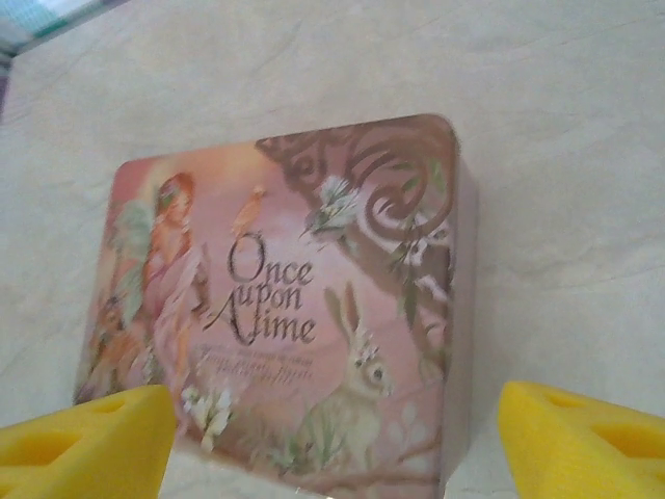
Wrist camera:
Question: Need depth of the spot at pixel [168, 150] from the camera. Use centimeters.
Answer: ~40.9 cm

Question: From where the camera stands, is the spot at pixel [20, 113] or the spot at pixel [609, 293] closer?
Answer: The spot at pixel [609, 293]

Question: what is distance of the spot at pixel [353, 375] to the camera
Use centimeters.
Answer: ~18.4 cm

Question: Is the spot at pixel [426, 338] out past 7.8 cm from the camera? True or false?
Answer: True

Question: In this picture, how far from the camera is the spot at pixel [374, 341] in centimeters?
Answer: ~18.2 cm

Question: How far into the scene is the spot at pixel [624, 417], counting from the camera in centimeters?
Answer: ~7.2 cm

